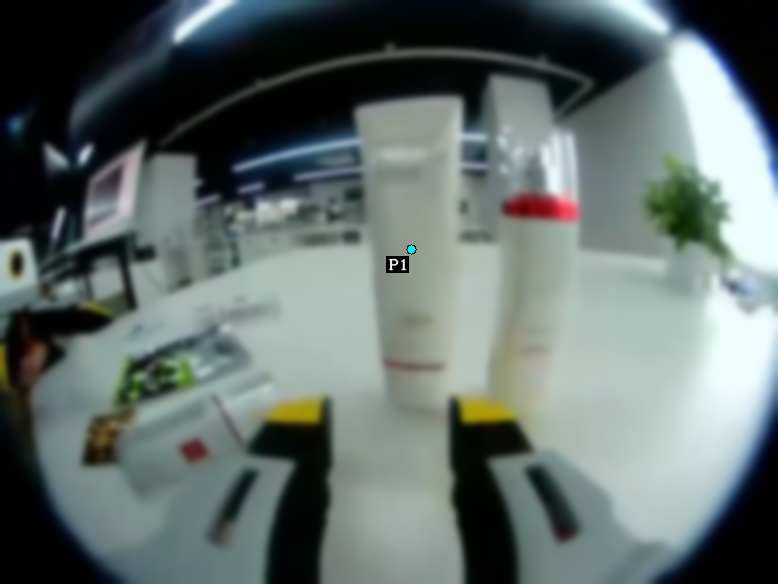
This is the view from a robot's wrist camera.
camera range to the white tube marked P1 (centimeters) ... 13
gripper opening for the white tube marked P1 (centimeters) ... 5
